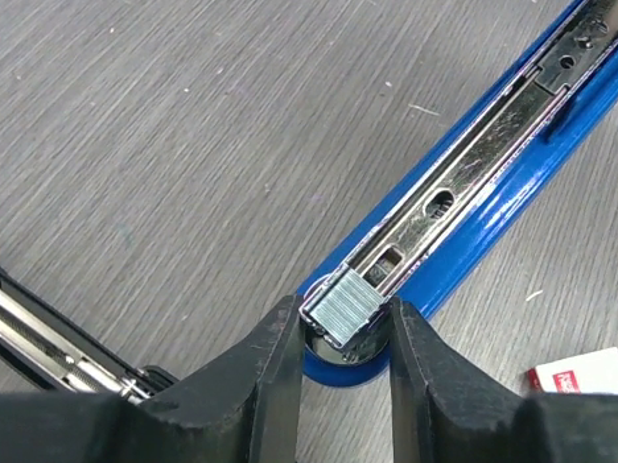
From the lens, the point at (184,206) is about 25 cm away.
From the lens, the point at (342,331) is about 13 cm away.
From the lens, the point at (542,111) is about 14 cm away.
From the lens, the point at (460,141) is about 15 cm away.
